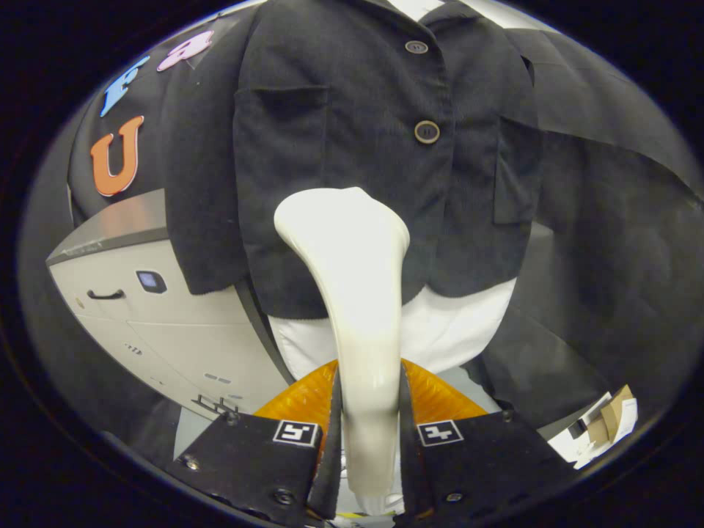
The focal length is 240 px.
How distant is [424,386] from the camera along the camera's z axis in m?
0.10

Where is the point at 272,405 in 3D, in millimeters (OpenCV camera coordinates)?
(-38, 74, 84)

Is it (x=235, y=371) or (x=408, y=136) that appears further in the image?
(x=235, y=371)

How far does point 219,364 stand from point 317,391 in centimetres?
38.4

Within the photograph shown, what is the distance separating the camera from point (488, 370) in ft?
2.85

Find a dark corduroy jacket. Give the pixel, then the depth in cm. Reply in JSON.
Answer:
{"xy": [353, 133], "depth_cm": 16.8}

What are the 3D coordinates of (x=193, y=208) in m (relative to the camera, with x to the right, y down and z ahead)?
(-0.154, -0.061, 0.183)

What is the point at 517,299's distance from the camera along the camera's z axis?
29.71 inches

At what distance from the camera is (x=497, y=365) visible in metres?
0.82

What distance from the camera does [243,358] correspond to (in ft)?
1.19

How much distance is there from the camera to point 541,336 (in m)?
0.62

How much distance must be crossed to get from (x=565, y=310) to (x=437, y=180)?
76.8 centimetres

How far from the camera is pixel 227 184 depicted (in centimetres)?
18.4

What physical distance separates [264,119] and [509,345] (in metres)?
1.09

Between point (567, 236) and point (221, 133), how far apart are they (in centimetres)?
90.9

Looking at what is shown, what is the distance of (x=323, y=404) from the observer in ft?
0.30

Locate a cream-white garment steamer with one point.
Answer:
(356, 293)

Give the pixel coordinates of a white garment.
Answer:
(455, 323)

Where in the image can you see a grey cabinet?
(177, 330)
